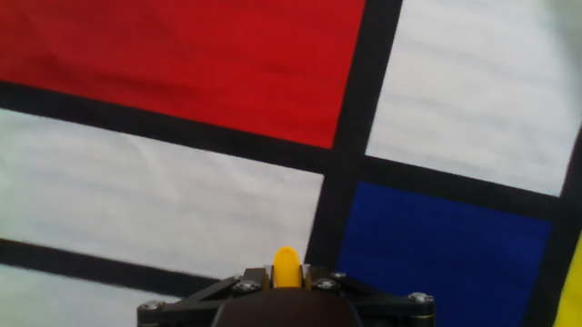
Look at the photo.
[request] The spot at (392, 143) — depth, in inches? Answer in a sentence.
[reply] The depth of the spot at (392, 143) is 12.2 in.
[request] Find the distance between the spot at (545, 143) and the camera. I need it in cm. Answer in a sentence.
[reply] Looking through the camera, the spot at (545, 143) is about 31.6 cm away.
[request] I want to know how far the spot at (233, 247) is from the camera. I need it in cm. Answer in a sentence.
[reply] The spot at (233, 247) sits 31.4 cm from the camera.
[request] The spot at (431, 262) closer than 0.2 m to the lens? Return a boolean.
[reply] false
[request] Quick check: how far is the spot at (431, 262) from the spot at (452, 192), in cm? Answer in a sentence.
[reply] The actual distance between the spot at (431, 262) and the spot at (452, 192) is close to 5.8 cm.
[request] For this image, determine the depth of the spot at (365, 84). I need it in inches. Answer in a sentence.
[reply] From where the picture was taken, the spot at (365, 84) is about 12.0 in away.
